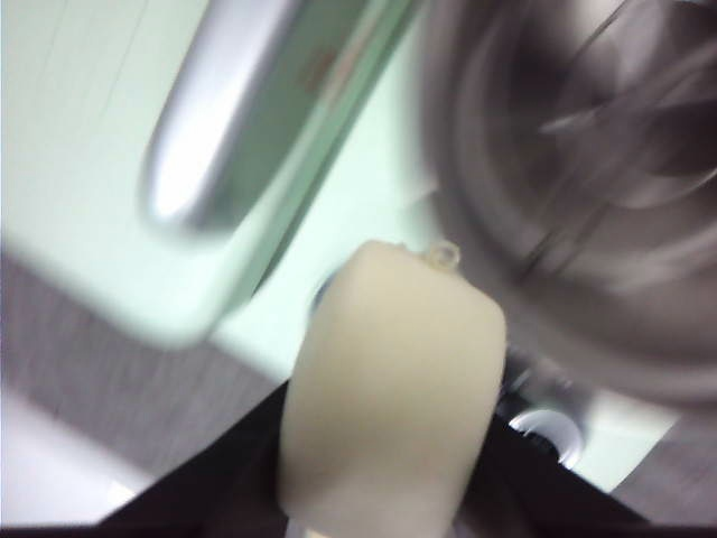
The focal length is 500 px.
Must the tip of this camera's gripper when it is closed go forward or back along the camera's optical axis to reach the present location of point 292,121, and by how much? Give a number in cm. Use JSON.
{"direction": "forward", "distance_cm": 4.0}

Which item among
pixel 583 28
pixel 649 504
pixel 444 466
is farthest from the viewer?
pixel 649 504

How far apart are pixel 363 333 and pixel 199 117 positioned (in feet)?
0.272

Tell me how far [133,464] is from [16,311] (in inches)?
4.62

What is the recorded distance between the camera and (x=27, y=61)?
0.171 metres

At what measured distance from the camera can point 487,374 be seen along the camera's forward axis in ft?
0.280

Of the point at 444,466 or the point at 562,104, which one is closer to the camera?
the point at 444,466

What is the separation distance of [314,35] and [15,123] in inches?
4.50

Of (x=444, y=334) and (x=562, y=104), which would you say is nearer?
(x=444, y=334)

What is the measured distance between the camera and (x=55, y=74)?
0.170 m

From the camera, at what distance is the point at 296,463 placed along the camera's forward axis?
0.281ft

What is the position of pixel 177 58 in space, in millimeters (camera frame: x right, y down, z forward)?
(-60, -66, 161)

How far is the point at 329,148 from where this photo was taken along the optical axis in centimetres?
19.7

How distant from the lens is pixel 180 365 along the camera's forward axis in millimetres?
298

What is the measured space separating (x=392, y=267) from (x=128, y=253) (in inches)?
5.23

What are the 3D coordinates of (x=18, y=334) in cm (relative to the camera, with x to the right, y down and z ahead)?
(-21.1, 4.1, 30.7)

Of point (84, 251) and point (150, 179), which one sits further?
point (84, 251)

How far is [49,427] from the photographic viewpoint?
320 millimetres

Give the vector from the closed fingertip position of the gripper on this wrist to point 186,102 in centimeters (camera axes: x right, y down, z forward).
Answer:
(-4.8, -7.2, 0.8)

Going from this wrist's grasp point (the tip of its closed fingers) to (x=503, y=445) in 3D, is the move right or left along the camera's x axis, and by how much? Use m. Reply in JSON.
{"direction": "right", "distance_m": 0.022}

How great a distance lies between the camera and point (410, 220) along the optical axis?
0.673 feet

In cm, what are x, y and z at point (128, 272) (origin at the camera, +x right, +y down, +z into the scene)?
(-8.9, 0.2, 18.9)

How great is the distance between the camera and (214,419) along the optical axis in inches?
11.95

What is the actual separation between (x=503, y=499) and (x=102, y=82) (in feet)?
0.564

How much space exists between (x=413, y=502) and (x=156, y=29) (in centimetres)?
15.6

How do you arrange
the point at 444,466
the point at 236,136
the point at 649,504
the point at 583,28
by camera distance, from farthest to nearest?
the point at 649,504 > the point at 583,28 > the point at 236,136 > the point at 444,466

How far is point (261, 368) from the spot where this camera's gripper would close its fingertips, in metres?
0.182
